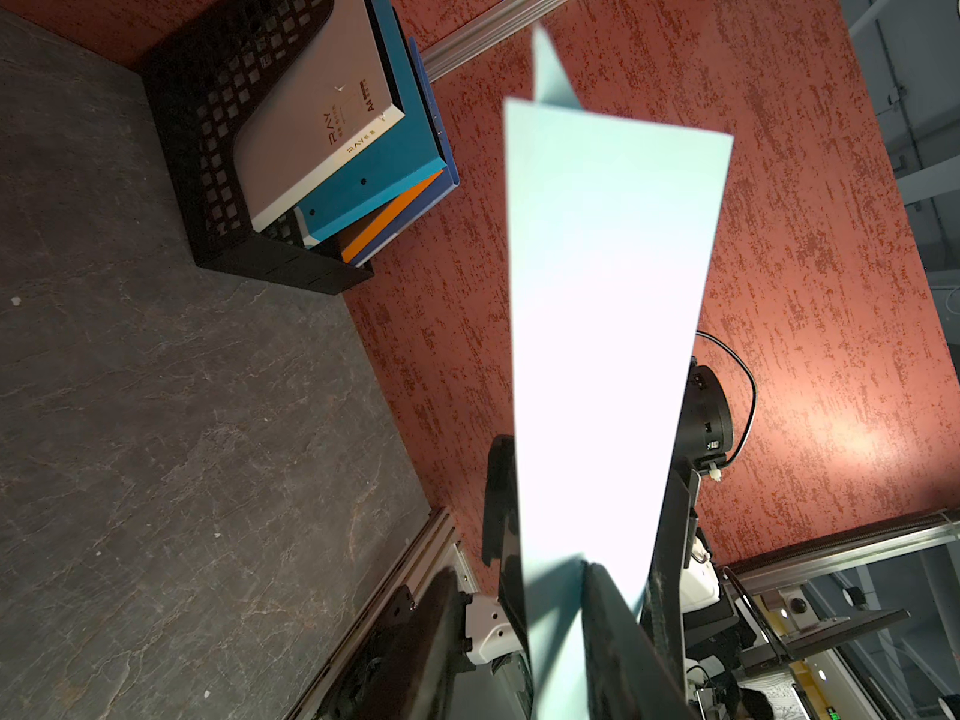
* **alignment offset from the tool axis to the paper @ (615, 183):** Right: 0.013 m and up: 0.083 m.
